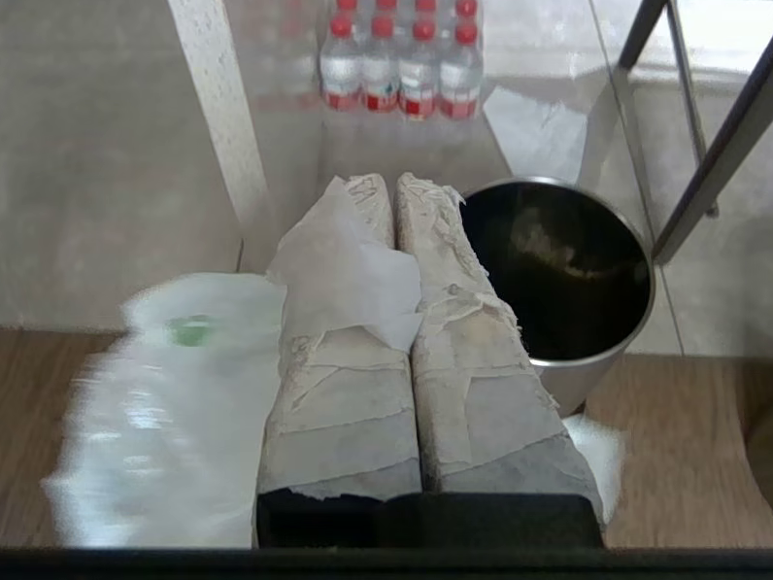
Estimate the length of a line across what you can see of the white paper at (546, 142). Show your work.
Actual span: about 15.5 cm
Edge pixels: (491, 127), (582, 152)
Span in pixels = sqrt((582 - 491)^2 + (152 - 127)^2) = 94 px
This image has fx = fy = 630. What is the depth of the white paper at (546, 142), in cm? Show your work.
Depth = focal length * actual span / span in pixels = 630 * 15.5 / 94 = 103.9 cm
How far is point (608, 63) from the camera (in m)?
1.159
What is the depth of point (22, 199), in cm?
103.0
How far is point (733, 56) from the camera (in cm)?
115.2
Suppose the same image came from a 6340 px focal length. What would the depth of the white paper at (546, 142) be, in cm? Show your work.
Depth = focal length * actual span / span in pixels = 6340 * 15.5 / 94 = 1045.4 cm
